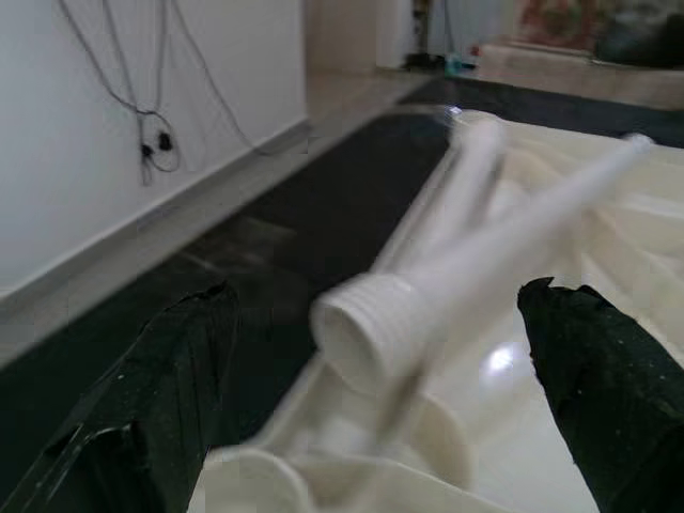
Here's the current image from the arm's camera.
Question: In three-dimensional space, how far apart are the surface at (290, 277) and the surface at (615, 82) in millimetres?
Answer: Close to 982mm.

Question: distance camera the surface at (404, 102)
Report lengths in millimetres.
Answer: Its depth is about 683mm.

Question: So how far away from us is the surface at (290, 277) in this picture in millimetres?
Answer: Maybe 317mm.

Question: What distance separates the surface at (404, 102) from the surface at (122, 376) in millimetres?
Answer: It's about 682mm.

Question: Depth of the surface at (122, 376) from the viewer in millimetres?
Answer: 67mm.

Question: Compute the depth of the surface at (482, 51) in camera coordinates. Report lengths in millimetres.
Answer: Roughly 1024mm.

